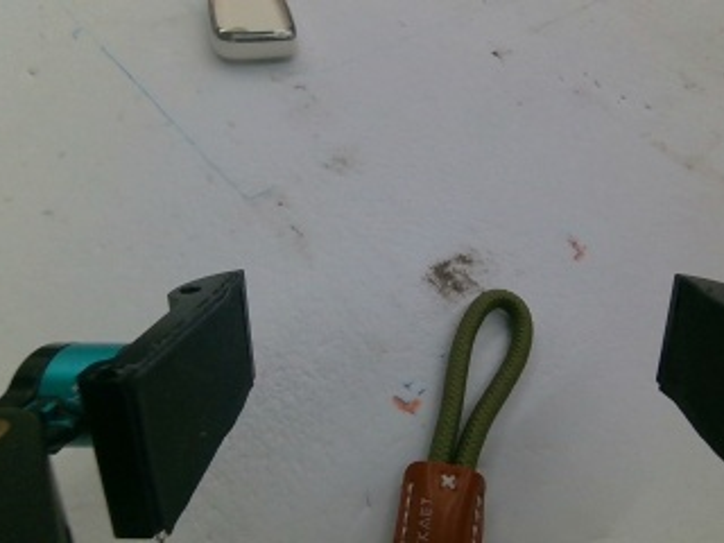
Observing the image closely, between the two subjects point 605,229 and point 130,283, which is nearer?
point 130,283

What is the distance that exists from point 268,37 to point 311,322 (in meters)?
0.151

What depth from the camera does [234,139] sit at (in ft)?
0.724

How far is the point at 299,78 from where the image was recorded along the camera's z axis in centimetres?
24.7

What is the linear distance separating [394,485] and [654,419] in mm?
92

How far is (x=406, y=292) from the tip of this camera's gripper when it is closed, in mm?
69

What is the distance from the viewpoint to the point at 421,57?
0.867ft

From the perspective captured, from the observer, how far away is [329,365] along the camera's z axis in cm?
16.4

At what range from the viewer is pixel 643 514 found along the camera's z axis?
0.142m

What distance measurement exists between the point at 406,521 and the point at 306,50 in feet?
0.746

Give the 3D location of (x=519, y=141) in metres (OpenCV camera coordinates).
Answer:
(0.076, -0.063, 0.231)

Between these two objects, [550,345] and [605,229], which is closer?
[550,345]

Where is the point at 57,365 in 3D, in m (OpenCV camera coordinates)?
(-0.045, 0.014, 0.078)

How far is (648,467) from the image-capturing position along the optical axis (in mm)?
150

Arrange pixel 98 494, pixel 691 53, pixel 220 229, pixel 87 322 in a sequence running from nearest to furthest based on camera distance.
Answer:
1. pixel 98 494
2. pixel 87 322
3. pixel 220 229
4. pixel 691 53

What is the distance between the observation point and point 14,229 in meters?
0.188

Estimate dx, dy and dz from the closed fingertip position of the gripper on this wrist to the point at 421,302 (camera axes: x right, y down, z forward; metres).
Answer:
(0.002, 0.004, 0.067)

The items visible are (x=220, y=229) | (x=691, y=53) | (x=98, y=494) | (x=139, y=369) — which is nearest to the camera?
(x=139, y=369)

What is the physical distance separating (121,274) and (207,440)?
116mm

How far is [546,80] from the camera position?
261 mm

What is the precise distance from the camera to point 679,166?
23.0 centimetres

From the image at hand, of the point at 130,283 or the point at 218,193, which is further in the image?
the point at 218,193

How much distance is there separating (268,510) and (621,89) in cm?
27.0

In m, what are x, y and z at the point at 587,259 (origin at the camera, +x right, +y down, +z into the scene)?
(0.093, -0.005, 0.195)

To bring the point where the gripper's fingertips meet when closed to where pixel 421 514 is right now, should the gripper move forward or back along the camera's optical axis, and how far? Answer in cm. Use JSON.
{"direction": "forward", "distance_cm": 1.8}

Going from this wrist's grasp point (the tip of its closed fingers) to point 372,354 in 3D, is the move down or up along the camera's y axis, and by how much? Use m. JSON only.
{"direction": "down", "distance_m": 0.021}

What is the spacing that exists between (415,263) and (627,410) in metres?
0.091
